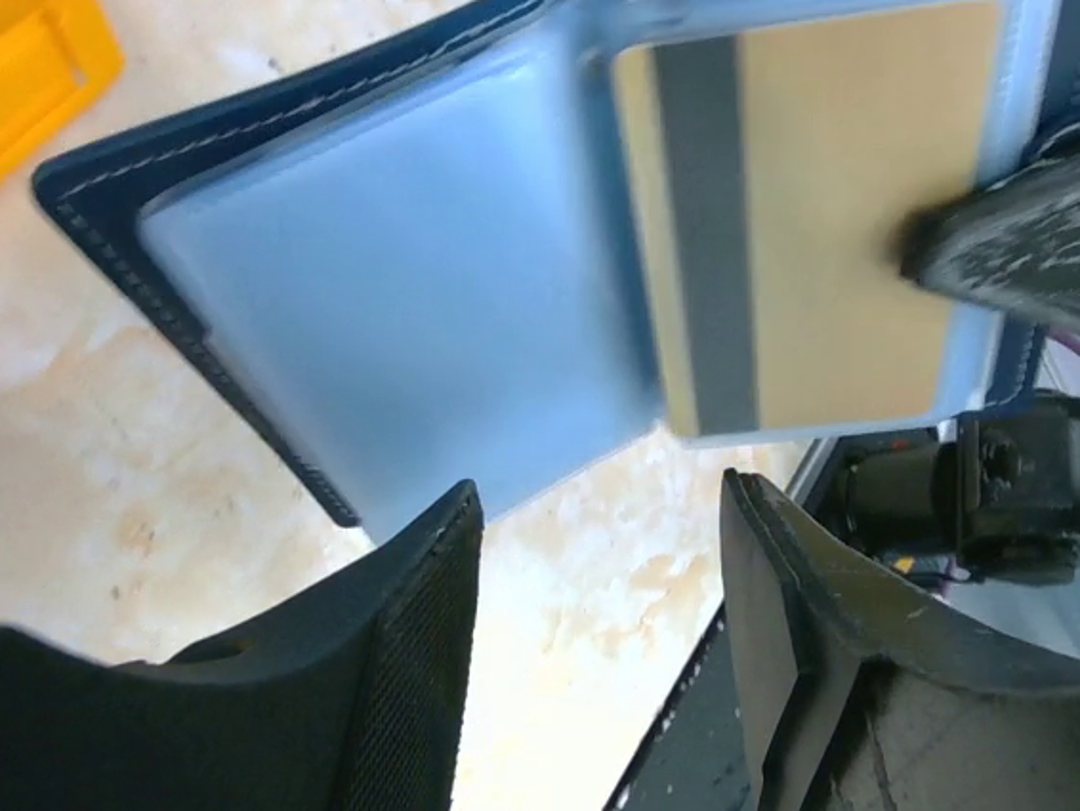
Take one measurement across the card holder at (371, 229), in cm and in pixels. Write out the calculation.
Physical size ≈ 14.0 cm
Edge pixels: (149, 317), (1039, 125)
Size in the image = √((1039 − 149)² + (317 − 125)²) = 910 px
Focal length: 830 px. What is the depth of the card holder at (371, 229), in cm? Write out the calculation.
Distance = focal length × physical size ÷ size in the image = 830 × 14.0 ÷ 910 = 12.8 cm
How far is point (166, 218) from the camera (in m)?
0.110
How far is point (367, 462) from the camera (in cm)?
15.1
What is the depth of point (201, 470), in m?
0.260
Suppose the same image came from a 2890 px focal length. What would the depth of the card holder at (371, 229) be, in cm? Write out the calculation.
Distance = focal length × physical size ÷ size in the image = 2890 × 14.0 ÷ 910 = 44.5 cm
